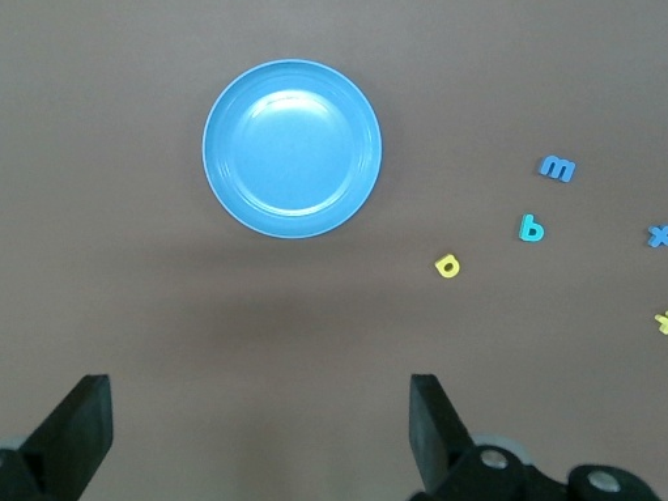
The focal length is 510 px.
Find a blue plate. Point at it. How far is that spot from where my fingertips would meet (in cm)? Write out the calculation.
Where the fingertips would meet: pixel (262, 385), depth ~ 16.4 cm
Blue plate: pixel (292, 136), depth ~ 57.3 cm
Forward = object depth - fingertip depth = 57.3 - 16.4 = 40.9 cm
Right of the fingertips ~ 0.8 cm
Down from the fingertips ~ -12.7 cm
Distance = sqrt(forward**2 + right**2 + down**2) = sqrt(40.9**2 + 0.8**2 + (-12.7)**2) = 42.8 cm
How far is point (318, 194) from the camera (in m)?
0.58
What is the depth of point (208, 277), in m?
0.60
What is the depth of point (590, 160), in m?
0.58
